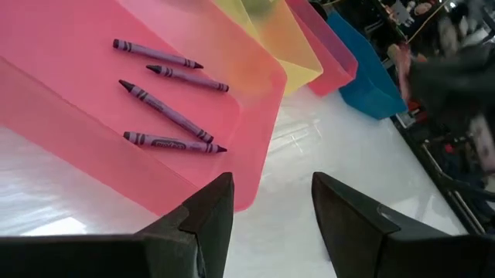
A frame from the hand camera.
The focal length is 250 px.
Query: If the gripper sweeps from the far left of the camera view to the far right, does it pass the purple crayon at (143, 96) after or before passing its current position?
[A] after
[B] before
Result: B
Query: If the robot shifts sideways to the camera's left, does it go away from or toward the pink tray at (60, 33)?
[A] away from
[B] toward
Result: B
Query: Which side of the purple crayon do I put my fingers on to slide it closer to the gripper, left or right, in the camera view?
[A] right
[B] left
Result: B
